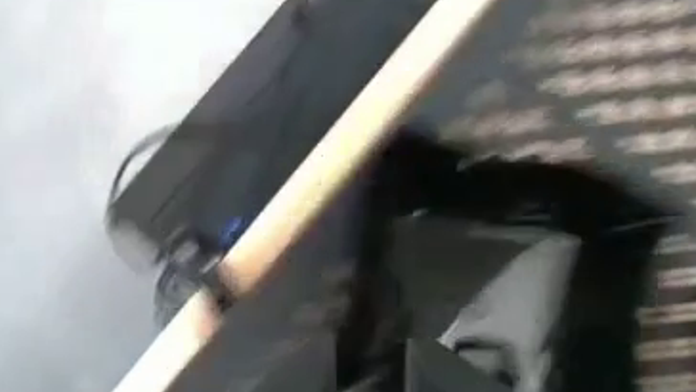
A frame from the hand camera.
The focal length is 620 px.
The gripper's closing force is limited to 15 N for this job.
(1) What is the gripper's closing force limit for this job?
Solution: The closing force limit is 15 N.
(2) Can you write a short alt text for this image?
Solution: Motion-blurred wrist-camera view of a light-coloured bar crossing in front of dark objects.
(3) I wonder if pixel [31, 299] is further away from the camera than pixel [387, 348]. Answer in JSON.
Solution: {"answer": true}
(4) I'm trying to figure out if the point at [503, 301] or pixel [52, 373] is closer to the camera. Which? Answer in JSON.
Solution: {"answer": "point at [503, 301]"}
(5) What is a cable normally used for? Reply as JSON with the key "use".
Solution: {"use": "carrying electrical power or signals"}
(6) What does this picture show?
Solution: A blurry, tilted close-up shows a pale, straight bar running diagonally past dark panels and a dark cable, with a patterned surface on the right.
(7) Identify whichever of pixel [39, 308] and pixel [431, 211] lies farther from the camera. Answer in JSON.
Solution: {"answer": "pixel [39, 308]"}
